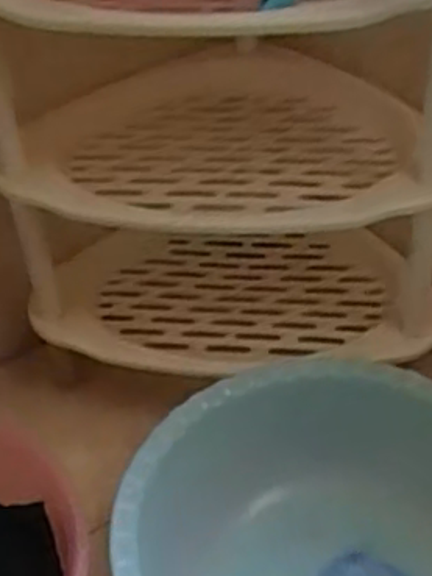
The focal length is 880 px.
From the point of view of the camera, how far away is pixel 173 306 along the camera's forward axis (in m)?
1.050

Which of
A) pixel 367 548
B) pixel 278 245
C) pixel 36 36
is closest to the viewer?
pixel 367 548

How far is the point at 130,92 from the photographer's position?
102.2 cm

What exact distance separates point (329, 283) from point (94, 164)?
0.326 m

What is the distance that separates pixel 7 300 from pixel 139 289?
0.630ft

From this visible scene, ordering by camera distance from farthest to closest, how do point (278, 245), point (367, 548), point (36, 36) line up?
1. point (278, 245)
2. point (36, 36)
3. point (367, 548)

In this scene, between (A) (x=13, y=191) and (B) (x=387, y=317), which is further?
(B) (x=387, y=317)

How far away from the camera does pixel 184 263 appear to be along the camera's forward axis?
3.573ft

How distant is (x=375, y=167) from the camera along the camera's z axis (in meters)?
0.889

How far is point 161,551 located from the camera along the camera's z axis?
80.4 cm

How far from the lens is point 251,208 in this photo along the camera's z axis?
859 millimetres

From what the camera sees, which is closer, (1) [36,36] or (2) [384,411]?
(2) [384,411]

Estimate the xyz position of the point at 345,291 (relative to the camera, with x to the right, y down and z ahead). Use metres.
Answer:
(0.155, 0.004, 1.050)

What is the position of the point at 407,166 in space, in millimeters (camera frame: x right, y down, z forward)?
(189, -120, 864)

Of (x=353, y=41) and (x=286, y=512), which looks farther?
(x=353, y=41)

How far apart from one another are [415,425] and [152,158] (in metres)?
0.390

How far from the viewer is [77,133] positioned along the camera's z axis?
3.241 ft

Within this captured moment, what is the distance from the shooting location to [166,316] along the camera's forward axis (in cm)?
104.2

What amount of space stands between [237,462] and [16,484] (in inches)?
8.84

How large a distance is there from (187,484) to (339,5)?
18.14 inches

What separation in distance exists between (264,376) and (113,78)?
0.398 metres

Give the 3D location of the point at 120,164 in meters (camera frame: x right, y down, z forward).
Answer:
(-0.102, -0.132, 0.940)

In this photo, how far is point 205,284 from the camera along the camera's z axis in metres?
1.076
